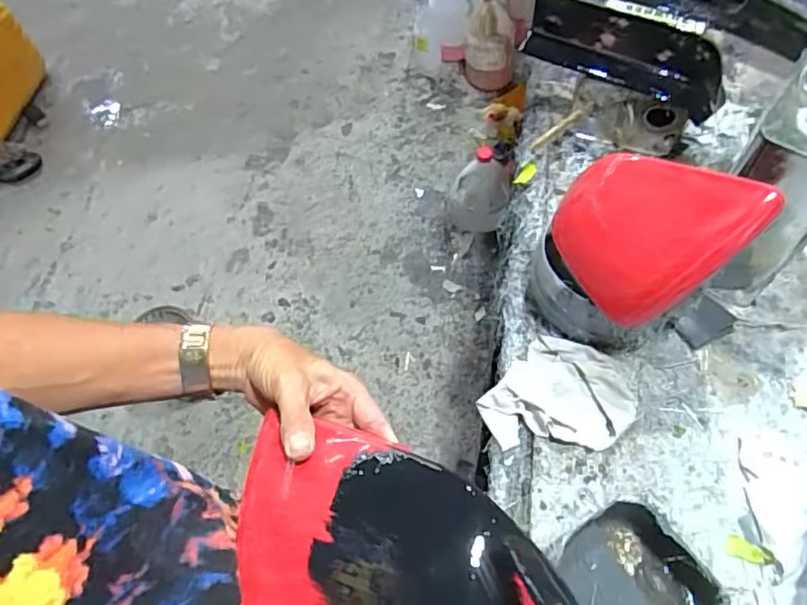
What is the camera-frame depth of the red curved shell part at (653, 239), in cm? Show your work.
Edges: (608, 320), (772, 186)
Physical size across the line of sight ≈ 22.1 cm
Size in pixels = √((772 − 608)² + (320 − 186)²) = 212 px
Focal length ≈ 590 px
Distance = focal length × physical size / size in pixels = 590 × 22.1 / 212 = 61.5 cm
